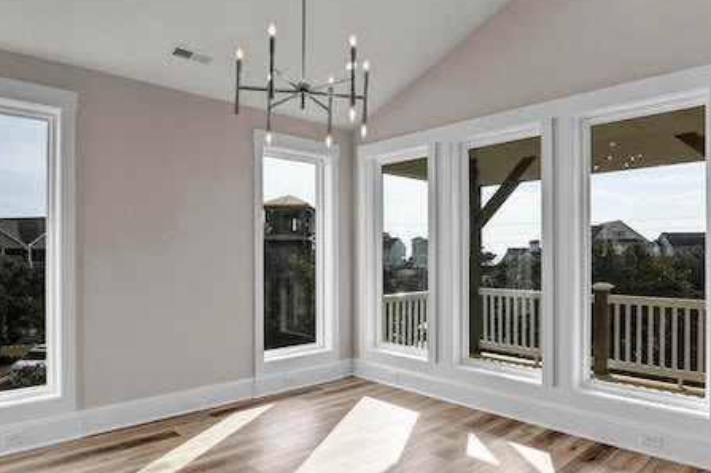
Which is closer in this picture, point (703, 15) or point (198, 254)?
point (703, 15)

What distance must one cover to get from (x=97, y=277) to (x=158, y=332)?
25.7 inches

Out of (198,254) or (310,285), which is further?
(310,285)

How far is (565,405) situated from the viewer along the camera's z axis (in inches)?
152

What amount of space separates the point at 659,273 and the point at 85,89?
14.3ft

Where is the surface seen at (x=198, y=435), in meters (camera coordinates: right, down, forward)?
(-1.16, 1.47, 3.70)

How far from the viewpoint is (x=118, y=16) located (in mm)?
3408

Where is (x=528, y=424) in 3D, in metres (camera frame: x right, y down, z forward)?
(1.35, 1.47, 4.00)

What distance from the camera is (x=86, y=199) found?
376 centimetres

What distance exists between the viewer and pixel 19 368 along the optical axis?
359 centimetres

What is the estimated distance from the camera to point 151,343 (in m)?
4.07

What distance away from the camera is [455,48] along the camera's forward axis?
4625 millimetres

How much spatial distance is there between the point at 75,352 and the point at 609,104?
166 inches

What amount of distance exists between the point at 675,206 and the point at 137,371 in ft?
13.6

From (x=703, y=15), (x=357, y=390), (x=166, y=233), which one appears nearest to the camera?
(x=703, y=15)

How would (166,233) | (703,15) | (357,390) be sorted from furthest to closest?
1. (357,390)
2. (166,233)
3. (703,15)

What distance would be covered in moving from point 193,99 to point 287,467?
9.96 feet

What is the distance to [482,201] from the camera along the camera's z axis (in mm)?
4670

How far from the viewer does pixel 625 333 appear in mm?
3816

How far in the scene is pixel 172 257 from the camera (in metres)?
4.21

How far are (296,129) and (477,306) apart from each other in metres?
2.44

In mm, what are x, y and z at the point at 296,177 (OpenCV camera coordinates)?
(-613, -602, 5282)

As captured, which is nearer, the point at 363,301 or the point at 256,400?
the point at 256,400
